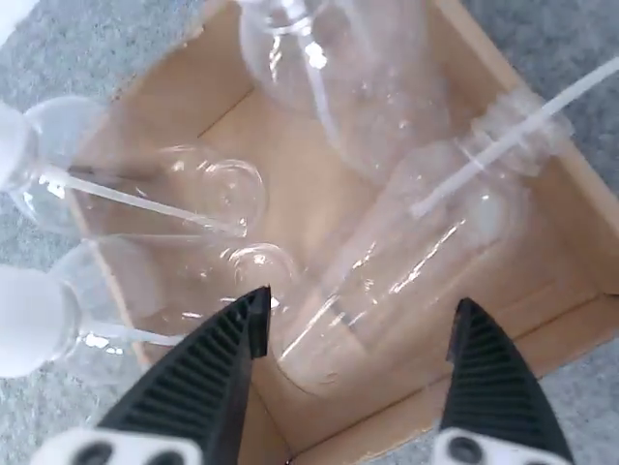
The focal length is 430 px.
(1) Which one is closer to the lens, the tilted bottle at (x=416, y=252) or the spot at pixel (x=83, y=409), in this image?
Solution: tilted bottle at (x=416, y=252)
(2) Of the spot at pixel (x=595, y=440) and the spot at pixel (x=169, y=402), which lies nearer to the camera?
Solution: spot at pixel (x=169, y=402)
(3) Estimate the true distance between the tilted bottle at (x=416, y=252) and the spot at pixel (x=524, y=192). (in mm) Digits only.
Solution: 47
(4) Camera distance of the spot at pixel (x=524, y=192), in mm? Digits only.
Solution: 162
